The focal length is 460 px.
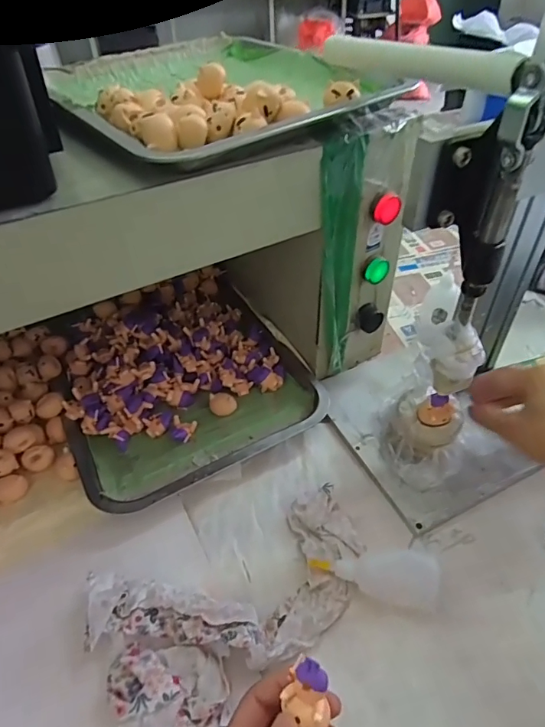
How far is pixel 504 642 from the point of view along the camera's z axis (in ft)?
1.18

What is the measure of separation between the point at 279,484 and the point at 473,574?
7.34 inches

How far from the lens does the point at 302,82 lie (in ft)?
1.52

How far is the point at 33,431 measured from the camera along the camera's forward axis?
0.47 meters

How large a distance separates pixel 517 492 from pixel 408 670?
0.19 meters

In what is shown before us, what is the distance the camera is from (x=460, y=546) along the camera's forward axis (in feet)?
1.36

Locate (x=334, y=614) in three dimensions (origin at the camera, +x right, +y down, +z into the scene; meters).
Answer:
(0.050, 0.203, 0.374)

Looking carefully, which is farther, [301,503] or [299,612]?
[301,503]

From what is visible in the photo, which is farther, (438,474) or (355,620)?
(438,474)

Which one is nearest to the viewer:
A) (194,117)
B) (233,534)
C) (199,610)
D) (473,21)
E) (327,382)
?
(194,117)

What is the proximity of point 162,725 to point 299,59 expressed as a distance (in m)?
0.59

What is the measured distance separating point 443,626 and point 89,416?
37.8 centimetres

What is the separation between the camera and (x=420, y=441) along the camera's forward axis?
0.45m

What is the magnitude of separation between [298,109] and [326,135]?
0.094 ft

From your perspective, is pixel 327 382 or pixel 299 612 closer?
pixel 299 612

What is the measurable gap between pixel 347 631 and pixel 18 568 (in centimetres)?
29.1

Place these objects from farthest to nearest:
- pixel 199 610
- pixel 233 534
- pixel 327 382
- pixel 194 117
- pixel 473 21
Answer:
pixel 473 21 → pixel 327 382 → pixel 233 534 → pixel 199 610 → pixel 194 117

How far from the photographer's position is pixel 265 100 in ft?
1.12

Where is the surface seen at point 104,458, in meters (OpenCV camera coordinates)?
(-0.171, 0.097, 0.470)

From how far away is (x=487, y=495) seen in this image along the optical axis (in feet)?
1.45

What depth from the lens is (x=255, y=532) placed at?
0.43 metres

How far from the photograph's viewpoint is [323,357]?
520 mm

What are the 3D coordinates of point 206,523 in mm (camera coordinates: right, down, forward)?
(-62, 149, 431)
